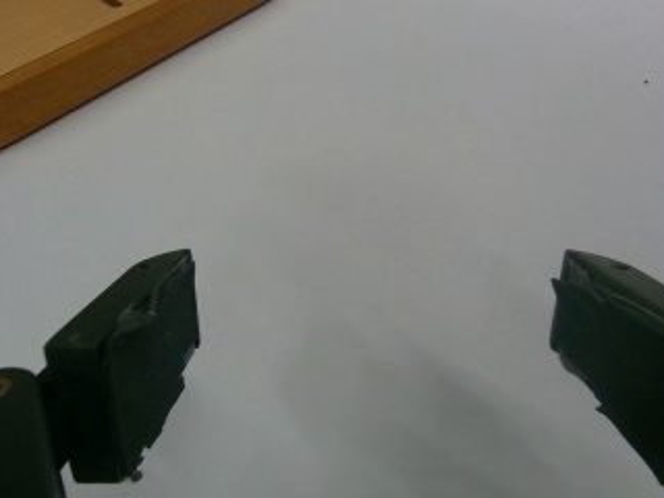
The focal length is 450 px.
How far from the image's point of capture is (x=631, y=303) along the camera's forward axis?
0.235ft

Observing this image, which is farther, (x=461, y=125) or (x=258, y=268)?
(x=461, y=125)

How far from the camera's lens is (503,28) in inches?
9.06

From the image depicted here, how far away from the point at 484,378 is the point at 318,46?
17.2 cm

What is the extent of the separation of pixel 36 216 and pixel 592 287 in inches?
6.74

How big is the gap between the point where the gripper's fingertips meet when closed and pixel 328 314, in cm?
3.1

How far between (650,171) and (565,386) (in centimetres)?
10.2

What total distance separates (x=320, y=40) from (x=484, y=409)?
185 millimetres

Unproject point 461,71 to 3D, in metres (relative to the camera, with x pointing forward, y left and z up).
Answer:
(0.208, -0.060, 0.082)

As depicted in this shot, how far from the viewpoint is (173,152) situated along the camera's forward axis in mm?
177

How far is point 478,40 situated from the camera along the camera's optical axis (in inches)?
8.80

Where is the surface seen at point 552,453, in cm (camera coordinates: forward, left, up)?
(11.6, -5.7, -5.3)

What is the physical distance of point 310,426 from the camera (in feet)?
0.393

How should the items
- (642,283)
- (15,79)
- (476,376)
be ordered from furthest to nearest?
1. (15,79)
2. (476,376)
3. (642,283)

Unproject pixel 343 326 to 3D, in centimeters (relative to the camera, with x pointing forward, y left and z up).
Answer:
(13.6, -0.3, -2.3)

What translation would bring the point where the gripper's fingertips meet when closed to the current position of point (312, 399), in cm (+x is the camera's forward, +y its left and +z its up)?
(1.1, 1.5, -3.5)

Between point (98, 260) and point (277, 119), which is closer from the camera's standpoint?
point (98, 260)

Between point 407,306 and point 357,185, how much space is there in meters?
0.052

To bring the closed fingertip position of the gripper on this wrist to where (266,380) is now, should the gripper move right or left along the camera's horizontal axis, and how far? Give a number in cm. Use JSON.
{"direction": "left", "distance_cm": 2.8}

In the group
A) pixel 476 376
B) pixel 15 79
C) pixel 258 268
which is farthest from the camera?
pixel 15 79

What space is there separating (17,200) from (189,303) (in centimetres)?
11.7

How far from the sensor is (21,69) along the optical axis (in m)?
0.174

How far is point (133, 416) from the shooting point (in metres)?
0.068

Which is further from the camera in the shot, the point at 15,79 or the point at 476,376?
the point at 15,79

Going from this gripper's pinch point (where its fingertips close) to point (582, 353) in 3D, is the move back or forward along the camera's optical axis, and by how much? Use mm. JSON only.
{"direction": "back", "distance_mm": 29}

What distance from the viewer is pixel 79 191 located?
165 millimetres

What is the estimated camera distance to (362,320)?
5.40 inches
